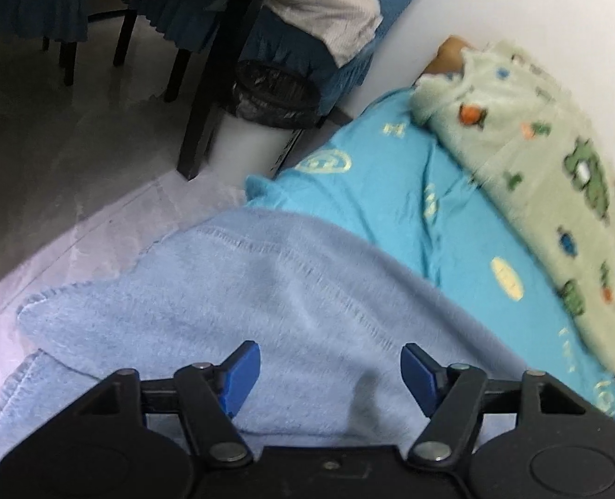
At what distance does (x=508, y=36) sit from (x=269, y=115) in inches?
32.27

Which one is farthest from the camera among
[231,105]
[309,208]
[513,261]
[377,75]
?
[377,75]

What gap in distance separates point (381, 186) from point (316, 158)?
91 mm

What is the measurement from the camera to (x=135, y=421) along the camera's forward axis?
2.59 inches

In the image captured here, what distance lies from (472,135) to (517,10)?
27.41 inches

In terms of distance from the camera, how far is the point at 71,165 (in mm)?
674

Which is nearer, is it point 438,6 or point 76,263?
point 76,263

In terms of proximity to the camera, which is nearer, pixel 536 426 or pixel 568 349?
pixel 536 426

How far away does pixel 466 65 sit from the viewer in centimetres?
56.4

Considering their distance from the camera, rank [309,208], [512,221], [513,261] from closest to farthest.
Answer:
[309,208] → [513,261] → [512,221]

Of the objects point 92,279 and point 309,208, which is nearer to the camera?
point 309,208

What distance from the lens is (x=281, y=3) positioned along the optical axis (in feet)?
2.077

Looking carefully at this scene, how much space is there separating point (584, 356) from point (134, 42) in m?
1.696

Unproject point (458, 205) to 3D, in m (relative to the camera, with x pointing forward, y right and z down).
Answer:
(0.474, 0.221, -0.068)

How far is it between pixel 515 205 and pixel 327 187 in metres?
0.362

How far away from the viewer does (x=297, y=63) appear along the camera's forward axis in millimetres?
777

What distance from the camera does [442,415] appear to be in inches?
2.73

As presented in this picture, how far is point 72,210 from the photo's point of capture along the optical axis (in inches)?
24.31

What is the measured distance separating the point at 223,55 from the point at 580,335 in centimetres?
85.5

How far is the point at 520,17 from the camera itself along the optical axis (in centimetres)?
75.0

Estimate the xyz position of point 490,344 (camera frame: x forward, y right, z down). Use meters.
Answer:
(0.195, 0.117, 0.060)

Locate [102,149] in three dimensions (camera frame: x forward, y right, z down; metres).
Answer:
(0.742, -0.520, -0.257)

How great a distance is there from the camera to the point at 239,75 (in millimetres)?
683
